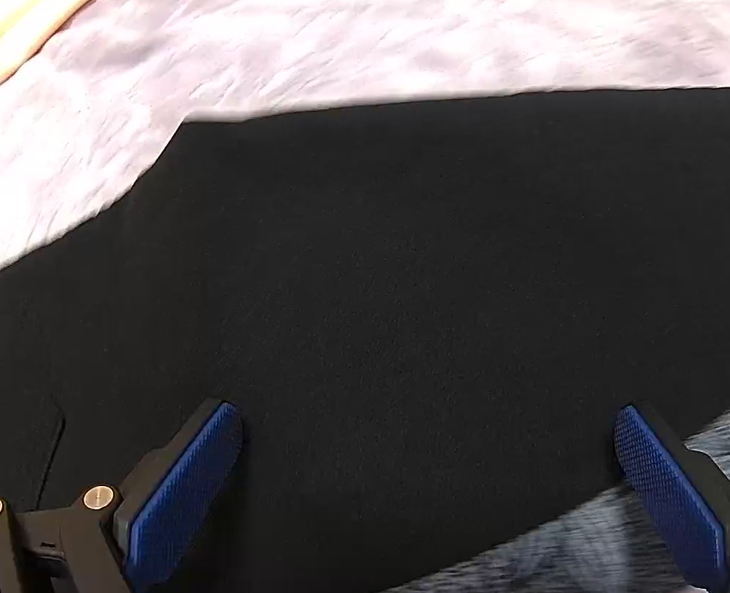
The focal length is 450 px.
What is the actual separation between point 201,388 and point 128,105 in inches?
7.42

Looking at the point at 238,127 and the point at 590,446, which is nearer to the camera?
the point at 590,446

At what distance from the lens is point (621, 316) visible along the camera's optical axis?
0.389 feet

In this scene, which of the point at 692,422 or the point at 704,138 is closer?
the point at 692,422

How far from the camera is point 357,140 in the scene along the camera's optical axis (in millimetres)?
158

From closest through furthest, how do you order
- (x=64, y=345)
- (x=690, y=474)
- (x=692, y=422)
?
(x=690, y=474), (x=692, y=422), (x=64, y=345)

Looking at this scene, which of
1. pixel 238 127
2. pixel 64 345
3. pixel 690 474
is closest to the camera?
pixel 690 474

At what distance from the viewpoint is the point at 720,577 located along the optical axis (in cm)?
4.6

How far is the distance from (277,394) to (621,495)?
0.10 meters

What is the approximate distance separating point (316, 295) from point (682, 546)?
114 mm

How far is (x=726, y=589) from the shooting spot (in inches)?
1.56

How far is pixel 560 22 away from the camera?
20.3cm

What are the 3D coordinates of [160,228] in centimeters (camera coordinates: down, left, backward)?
(-2.3, 7.4, -14.9)

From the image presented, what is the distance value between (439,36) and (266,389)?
193mm

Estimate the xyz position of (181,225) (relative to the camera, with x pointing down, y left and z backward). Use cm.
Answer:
(-2.4, 6.5, -14.7)

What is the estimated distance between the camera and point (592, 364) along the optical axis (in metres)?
0.12

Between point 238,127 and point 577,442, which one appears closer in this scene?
point 577,442

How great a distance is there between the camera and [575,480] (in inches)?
4.03

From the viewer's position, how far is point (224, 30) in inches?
9.31

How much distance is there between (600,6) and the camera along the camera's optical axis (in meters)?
0.21

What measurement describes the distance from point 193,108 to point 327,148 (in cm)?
9.9

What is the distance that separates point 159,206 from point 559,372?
0.481 feet

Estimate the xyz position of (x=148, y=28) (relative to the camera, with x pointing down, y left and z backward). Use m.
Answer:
(-0.187, 0.164, -0.256)
